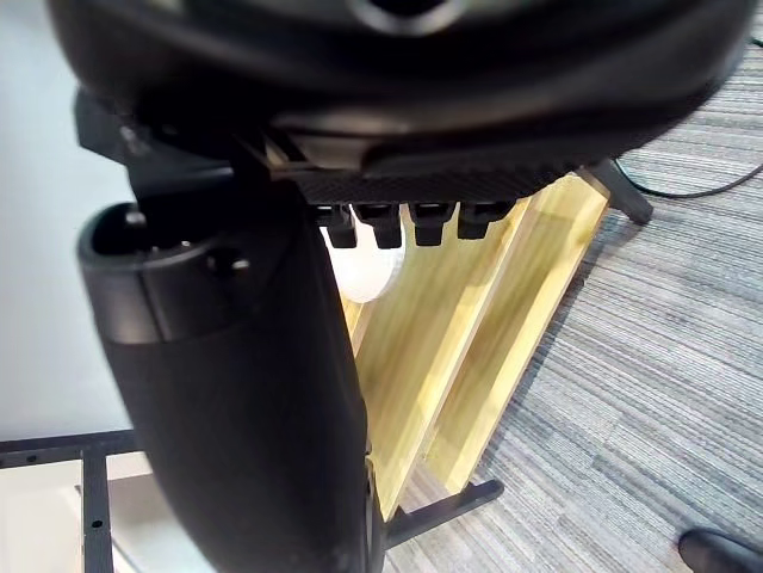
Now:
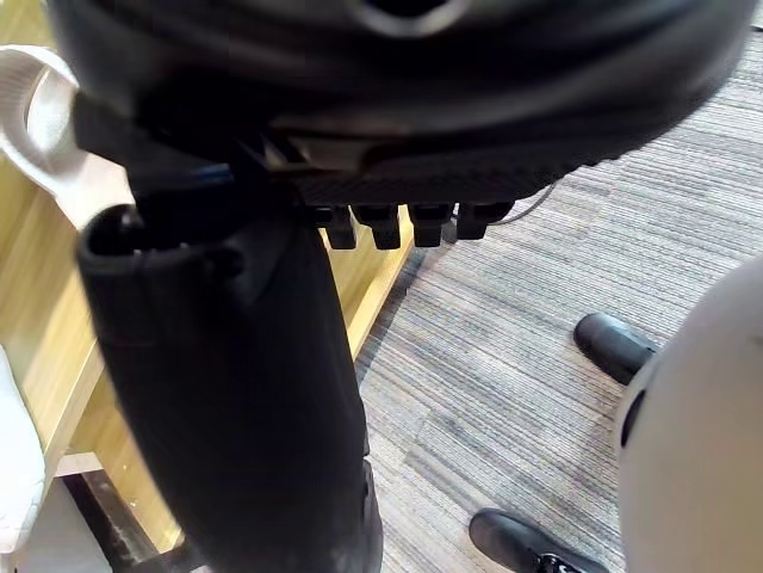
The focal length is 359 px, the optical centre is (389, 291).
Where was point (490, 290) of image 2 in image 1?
[702, 276]
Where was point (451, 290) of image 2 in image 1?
[645, 278]
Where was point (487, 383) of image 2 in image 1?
[700, 387]
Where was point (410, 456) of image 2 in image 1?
[599, 461]
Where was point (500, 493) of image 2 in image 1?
[720, 513]
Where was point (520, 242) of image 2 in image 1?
[744, 214]
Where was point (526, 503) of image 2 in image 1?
[756, 527]
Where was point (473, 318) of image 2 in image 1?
[678, 310]
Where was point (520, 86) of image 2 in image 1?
on the gripper
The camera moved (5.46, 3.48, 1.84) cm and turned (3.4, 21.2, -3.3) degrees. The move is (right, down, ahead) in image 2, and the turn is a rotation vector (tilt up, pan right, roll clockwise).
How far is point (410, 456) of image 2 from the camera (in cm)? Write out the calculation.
Same point in image 1: (599, 461)
Lens distortion: small
Corrected for the turn = (599, 461) rotated by (-3.4, -21.2, 3.3) degrees = (441, 472)
Parallax in x = 441 - 410 = 31 px
Pixels from centre = 441 - 389 = 52 px
Depth = (focal length · move right - pixels from centre · move ahead) / parallax = (359 · 5.46 - 52 · 1.84) / 31 = (1960.14 - 95.68) / 31 = 1864.46 / 31 = 60.1 cm
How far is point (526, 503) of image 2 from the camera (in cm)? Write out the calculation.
Same point in image 1: (756, 527)
Lens distortion: too large to triangulate
Estimated depth ≈ 52.1 cm
